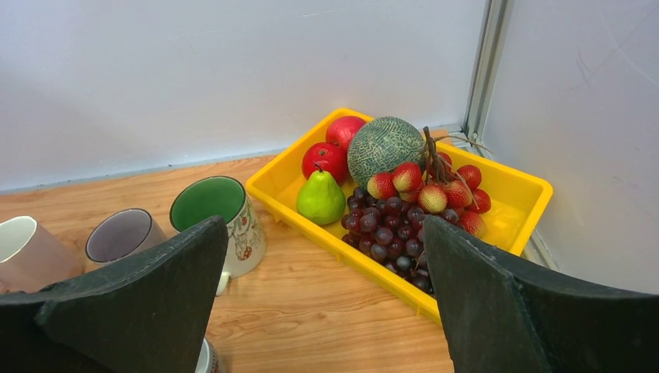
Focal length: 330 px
Operator question: is the netted melon on the right of the gripper? Return a boolean.
=> True
How far must I push the gripper forward so the fingertips line up with the netted melon?
=> The netted melon: 10.0 in.
What's the distance from the claw tips to the green pear?
=> Around 12.8 in, I'd say.
Still short of the yellow fruit tray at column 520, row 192 after the jaws advance 11 in straight ahead? Return a boolean.
=> False
Which side of the fingers is the yellow fruit tray on, and how far over?
=> Probably 10.9 in to the right.
